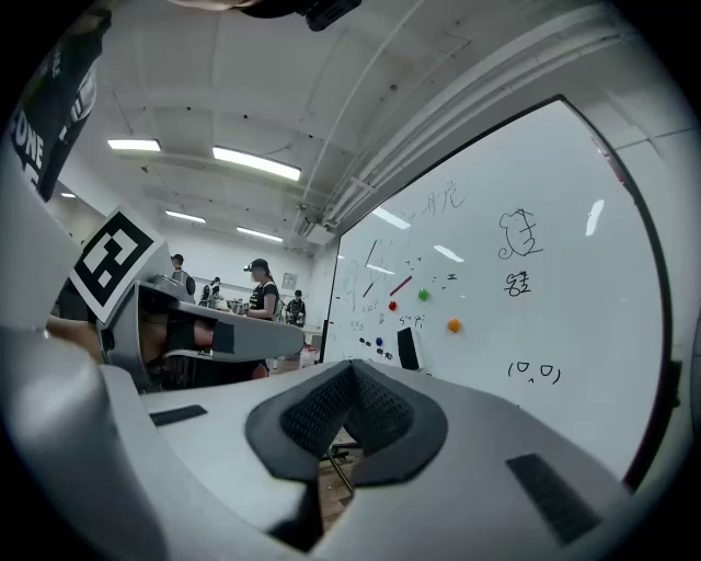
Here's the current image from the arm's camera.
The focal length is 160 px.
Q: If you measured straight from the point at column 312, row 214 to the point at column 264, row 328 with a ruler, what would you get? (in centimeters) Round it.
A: 397
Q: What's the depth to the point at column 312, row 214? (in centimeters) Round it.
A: 364
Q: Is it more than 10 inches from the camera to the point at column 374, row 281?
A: Yep
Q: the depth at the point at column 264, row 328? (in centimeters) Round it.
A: 10
